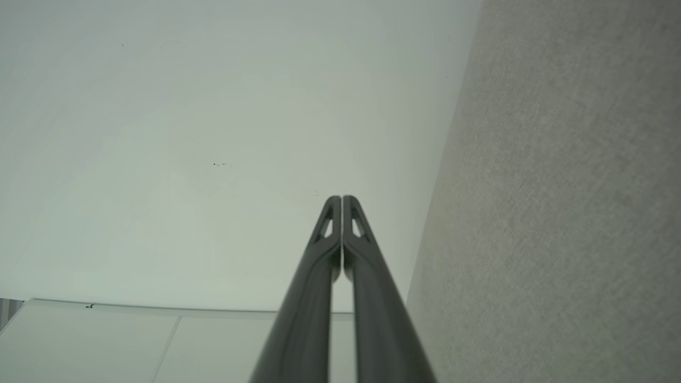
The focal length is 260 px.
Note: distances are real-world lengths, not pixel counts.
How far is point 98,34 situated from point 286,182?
42.8 centimetres

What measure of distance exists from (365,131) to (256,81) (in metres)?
0.223

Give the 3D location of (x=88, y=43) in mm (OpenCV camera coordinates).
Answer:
(-452, -262, 443)

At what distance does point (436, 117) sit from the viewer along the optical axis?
1.672 feet

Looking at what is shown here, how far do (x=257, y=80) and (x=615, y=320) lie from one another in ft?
1.720

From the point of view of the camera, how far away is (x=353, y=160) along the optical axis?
1.811 ft

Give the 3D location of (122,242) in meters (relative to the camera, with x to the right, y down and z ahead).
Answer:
(-0.574, 0.142, 0.669)

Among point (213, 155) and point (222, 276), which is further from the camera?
point (222, 276)

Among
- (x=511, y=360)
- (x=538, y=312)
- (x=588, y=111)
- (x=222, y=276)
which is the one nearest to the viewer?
(x=588, y=111)

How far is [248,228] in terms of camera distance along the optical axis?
25.19 inches

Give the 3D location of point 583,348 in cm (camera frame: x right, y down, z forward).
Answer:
(13.6, 8.9, 13.6)

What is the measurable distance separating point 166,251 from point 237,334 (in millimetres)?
327

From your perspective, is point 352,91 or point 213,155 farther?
point 213,155

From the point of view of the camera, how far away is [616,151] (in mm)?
120

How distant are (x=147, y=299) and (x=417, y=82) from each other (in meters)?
0.967

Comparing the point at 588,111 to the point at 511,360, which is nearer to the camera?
the point at 588,111

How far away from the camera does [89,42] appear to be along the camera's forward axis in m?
0.443

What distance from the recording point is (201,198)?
59.7 cm

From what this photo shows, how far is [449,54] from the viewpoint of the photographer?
0.456 meters

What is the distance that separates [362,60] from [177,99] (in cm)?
35.6

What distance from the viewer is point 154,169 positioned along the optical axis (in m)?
0.560

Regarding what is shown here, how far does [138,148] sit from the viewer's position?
0.537 meters

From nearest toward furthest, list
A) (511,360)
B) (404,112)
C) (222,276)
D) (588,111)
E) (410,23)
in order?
(588,111)
(511,360)
(410,23)
(404,112)
(222,276)
